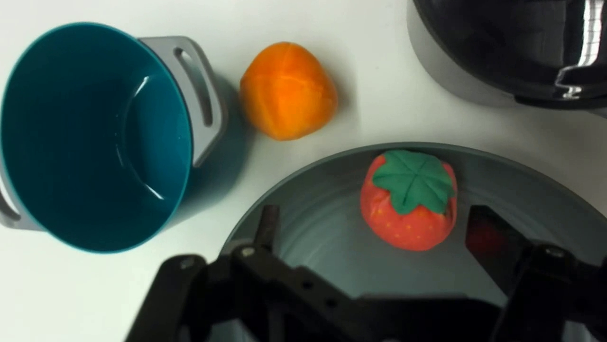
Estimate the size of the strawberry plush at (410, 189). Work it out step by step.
Real size ≈ 4.9 cm
Edge pixels: (401, 248), (417, 152)
Size in the image = √((417 - 401)² + (248 - 152)²) = 97 px
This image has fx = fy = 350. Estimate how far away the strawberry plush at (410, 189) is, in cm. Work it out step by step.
Depth = focal length · real size / size in the image = 350 · 4.9 / 97 = 17.7 cm
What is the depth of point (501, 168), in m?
0.17
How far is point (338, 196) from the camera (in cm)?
21.7
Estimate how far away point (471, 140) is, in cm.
20.7
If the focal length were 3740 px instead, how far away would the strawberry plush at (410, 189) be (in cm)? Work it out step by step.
Depth = focal length · real size / size in the image = 3740 · 4.9 / 97 = 188.9 cm
